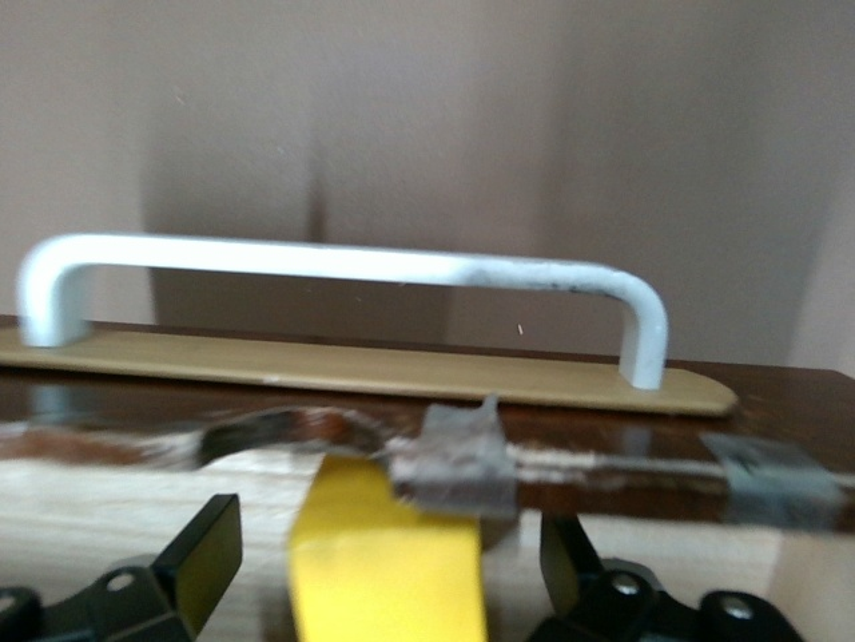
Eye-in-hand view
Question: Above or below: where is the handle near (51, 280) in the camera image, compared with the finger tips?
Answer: In the camera image, the handle near (51, 280) is above the finger tips.

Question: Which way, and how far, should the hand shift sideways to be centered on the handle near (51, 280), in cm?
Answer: Close to 8.9 cm left.

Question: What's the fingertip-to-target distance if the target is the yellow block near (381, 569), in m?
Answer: Distance is 0.027 m.

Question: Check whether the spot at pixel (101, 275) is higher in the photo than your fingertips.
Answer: Yes.

